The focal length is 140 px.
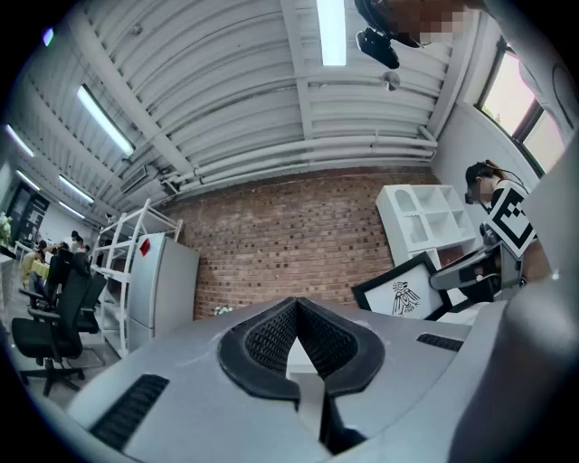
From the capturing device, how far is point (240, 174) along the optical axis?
1.65m

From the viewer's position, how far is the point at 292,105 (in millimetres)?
1217

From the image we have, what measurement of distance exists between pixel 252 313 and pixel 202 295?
172.0cm

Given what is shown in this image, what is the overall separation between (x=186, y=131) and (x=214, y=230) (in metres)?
1.42

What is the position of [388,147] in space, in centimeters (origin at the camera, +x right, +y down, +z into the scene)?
(116.3, -102.7, 133.2)

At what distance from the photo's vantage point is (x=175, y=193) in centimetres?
178.0

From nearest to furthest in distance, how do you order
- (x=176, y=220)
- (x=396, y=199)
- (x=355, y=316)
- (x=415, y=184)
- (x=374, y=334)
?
(x=374, y=334)
(x=355, y=316)
(x=396, y=199)
(x=415, y=184)
(x=176, y=220)

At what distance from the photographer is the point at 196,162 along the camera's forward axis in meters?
1.75

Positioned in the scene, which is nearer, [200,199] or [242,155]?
[242,155]

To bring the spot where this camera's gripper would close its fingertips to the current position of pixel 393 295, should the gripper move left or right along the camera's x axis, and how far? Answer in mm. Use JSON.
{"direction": "right", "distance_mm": 150}

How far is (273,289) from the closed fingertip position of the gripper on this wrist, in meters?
1.24

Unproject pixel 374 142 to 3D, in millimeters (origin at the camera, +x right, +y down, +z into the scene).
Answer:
(904, -1003, 1256)

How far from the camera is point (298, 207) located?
1533 mm

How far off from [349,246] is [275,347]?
1324 millimetres

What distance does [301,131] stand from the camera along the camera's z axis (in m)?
1.50

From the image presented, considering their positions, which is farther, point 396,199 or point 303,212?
point 303,212

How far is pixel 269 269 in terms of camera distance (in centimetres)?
131.2

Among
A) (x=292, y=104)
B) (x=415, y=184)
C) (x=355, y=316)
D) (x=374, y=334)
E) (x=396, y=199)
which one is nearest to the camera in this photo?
(x=374, y=334)

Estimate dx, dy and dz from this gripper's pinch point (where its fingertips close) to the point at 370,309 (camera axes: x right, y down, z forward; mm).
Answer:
(110, 68, 69)

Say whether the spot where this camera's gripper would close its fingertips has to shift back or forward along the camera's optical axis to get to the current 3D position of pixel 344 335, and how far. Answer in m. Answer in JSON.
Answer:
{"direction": "back", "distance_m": 0.052}

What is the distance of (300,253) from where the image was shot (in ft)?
4.36

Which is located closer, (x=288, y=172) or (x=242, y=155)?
(x=242, y=155)

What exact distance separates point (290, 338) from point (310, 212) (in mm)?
1431

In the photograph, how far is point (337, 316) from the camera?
73 mm

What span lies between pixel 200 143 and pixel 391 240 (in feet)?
8.54

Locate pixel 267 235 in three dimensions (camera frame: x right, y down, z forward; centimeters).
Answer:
(-28.4, 4.7, 145.9)

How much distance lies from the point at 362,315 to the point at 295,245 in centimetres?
130.0
